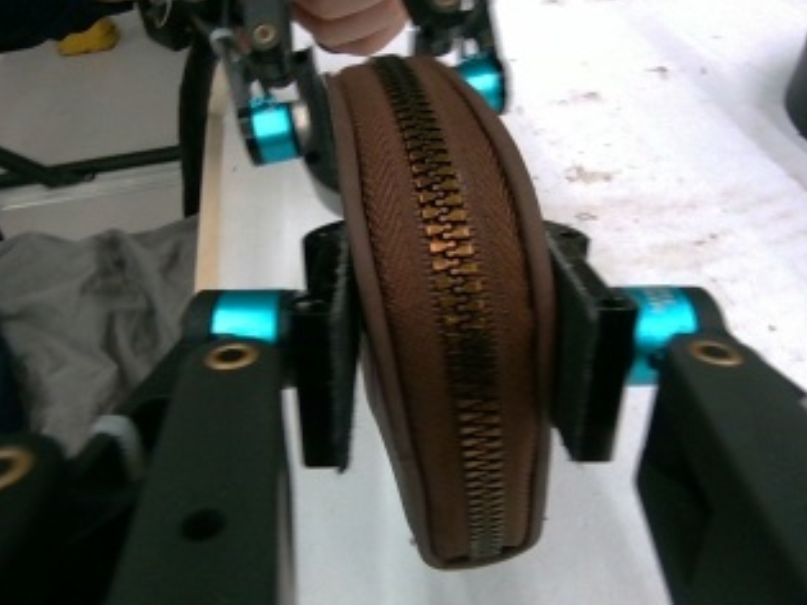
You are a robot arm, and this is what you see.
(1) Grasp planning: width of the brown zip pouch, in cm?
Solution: about 3 centimeters
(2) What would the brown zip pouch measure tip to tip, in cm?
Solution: about 9 centimeters
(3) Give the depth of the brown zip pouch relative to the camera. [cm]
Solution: about 8 centimeters
